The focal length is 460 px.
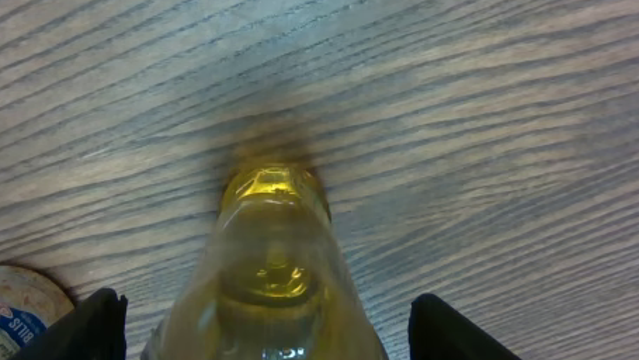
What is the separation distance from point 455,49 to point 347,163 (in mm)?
64

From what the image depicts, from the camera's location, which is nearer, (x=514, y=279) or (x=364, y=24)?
(x=364, y=24)

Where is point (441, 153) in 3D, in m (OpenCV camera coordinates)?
(0.050, -0.011, 0.194)

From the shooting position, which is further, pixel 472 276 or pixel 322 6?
pixel 472 276

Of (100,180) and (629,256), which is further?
(629,256)

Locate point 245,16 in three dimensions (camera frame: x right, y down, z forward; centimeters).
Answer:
(-3.0, -6.6, 17.7)

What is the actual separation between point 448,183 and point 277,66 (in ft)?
0.28

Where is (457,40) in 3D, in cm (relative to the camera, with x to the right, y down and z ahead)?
(5.5, -5.7, 18.6)

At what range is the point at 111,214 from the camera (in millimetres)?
187

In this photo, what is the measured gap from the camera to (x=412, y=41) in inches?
7.26

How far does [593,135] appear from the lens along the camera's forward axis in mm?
198

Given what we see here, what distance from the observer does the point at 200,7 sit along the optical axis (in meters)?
0.17

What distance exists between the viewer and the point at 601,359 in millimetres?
218

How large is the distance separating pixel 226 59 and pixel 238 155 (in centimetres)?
3.9

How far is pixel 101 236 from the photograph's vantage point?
0.19m

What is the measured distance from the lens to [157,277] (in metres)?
0.19

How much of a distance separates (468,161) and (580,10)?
0.245 ft

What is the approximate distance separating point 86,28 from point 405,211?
0.15 meters

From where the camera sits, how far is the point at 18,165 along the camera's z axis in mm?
180

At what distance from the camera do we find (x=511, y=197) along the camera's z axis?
0.20 m

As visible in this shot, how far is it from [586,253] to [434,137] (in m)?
0.08
